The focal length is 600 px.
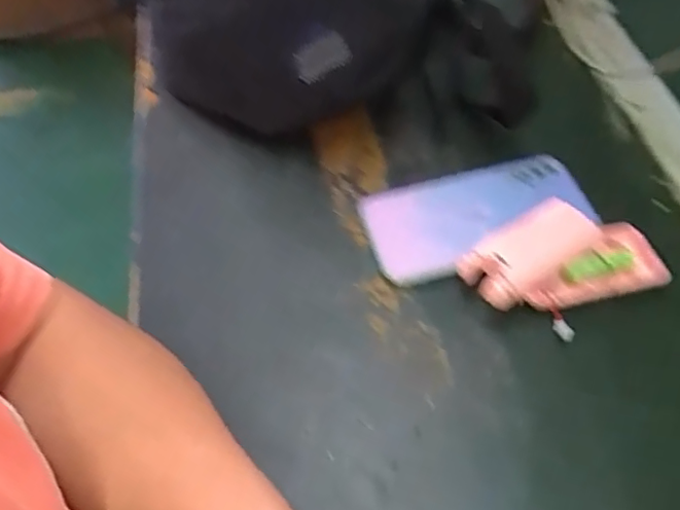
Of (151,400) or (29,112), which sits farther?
(29,112)

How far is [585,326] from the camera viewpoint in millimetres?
368

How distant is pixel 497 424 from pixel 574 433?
1.72 inches

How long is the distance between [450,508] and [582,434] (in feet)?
0.289

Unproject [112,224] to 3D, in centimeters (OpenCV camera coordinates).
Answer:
(-64.6, -8.6, 175.7)

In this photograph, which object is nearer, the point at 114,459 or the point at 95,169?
the point at 114,459

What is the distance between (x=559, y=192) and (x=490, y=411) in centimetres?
17.1

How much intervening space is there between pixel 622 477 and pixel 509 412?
0.226ft

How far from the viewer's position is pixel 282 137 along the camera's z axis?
1.623ft

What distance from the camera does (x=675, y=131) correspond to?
53.4 centimetres

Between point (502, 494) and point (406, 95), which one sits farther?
point (406, 95)

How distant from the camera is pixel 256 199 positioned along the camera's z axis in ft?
1.537

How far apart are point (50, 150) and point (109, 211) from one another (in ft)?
0.731

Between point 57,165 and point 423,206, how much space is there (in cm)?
156.2

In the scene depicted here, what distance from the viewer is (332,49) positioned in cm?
46.9

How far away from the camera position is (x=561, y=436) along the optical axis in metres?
0.336

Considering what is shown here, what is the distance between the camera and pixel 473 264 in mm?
383

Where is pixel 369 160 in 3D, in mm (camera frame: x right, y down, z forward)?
(24, -75, 478)

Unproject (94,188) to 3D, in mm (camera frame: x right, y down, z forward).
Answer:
(-689, -187, 1736)

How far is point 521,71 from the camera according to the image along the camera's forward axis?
1.628ft

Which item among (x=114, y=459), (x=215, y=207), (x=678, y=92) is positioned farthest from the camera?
(x=678, y=92)

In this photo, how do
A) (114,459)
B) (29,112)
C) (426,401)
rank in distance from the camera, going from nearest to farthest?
(114,459), (426,401), (29,112)

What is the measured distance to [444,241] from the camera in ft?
1.403
